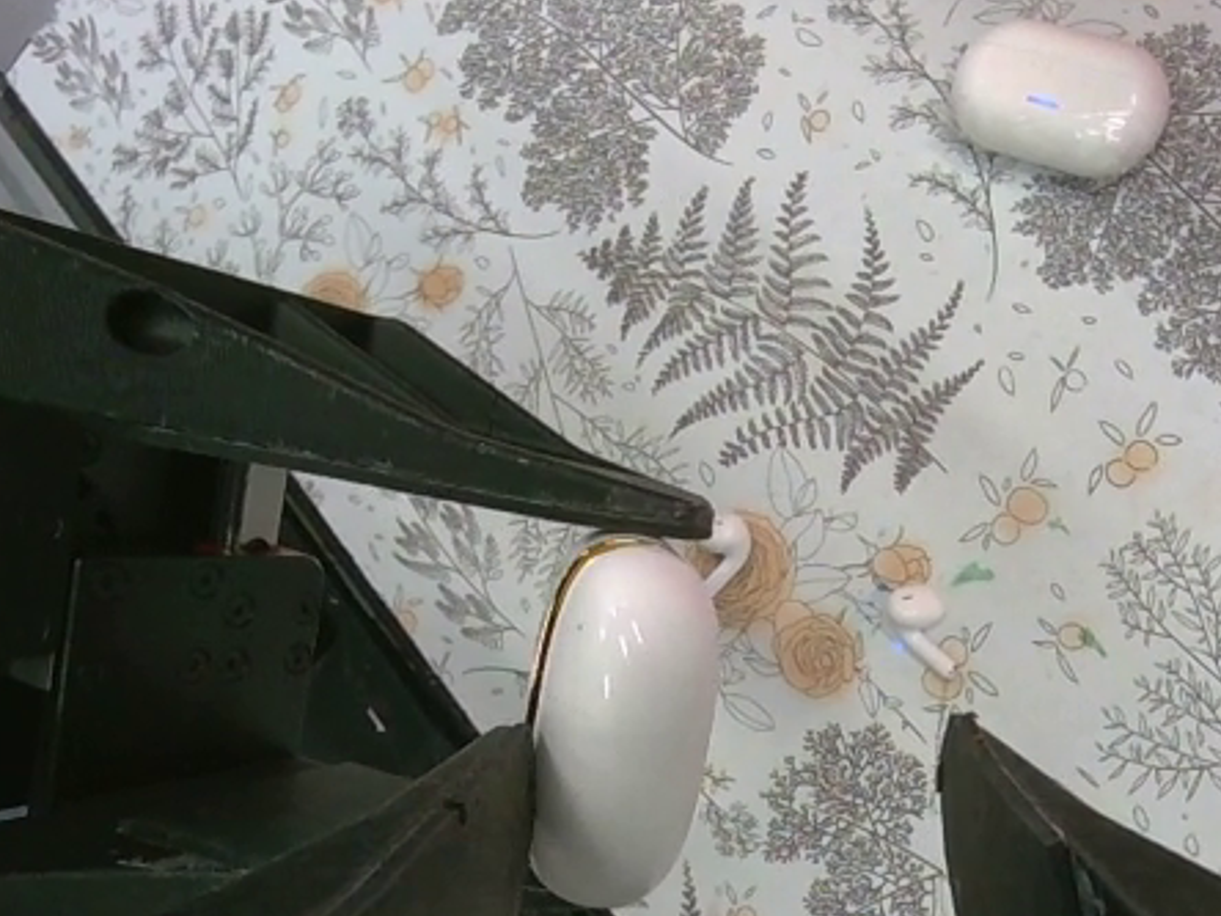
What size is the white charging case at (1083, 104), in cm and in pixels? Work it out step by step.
Real size: about 6.4 cm
Edge pixels: (958, 73), (1164, 125)
Apparent size = sqrt((1164 - 958)^2 + (125 - 73)^2) = 212 px
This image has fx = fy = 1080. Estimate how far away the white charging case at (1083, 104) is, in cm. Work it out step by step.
Distance = focal length * real size / apparent size = 1080 * 6.4 / 212 = 32.6 cm
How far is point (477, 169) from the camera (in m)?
0.426
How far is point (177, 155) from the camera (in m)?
0.488
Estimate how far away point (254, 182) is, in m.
0.468
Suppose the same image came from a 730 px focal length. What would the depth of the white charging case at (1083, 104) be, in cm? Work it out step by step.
Distance = focal length * real size / apparent size = 730 * 6.4 / 212 = 22.0 cm
